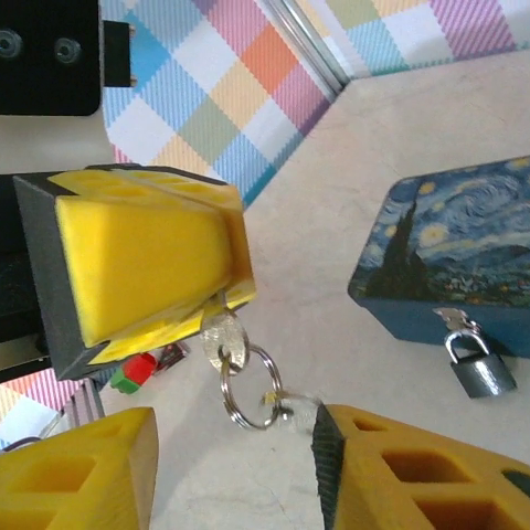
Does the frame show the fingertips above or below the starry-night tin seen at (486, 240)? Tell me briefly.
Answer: In the frame, the fingertips are below the starry-night tin seen at (486, 240).
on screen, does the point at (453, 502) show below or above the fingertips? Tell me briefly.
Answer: The point at (453, 502) appears below the fingertips in the picture.
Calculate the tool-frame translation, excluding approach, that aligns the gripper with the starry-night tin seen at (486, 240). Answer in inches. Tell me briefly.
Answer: Go 6.8 in to the right and 1.6 in down.
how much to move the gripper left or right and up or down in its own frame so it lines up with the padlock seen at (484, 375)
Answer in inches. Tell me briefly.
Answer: Go 6.8 in to the right and 4.9 in down.
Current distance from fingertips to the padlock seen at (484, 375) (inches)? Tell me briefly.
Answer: Around 10.6 in, I'd say.
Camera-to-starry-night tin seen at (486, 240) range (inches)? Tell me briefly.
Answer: That's 11.6 in.
